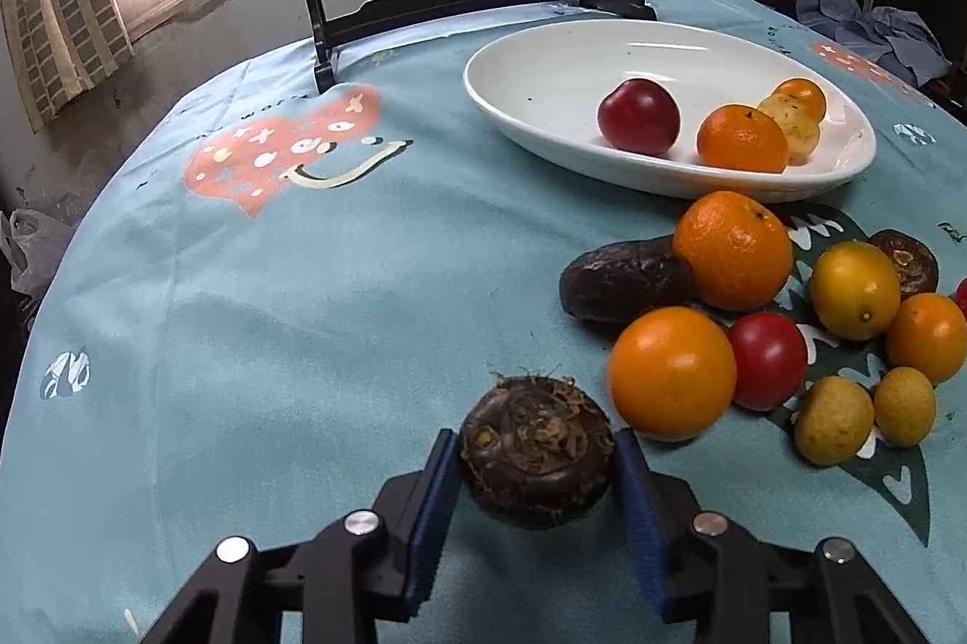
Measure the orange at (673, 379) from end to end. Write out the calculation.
Physical span ~ 3.5 cm
Edges: (649, 312), (694, 435)
Span in pixels = sqrt((694 - 649)**2 + (435 - 312)**2) = 131 px
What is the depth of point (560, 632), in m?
0.10
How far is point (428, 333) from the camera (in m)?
0.15
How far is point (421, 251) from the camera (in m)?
0.18
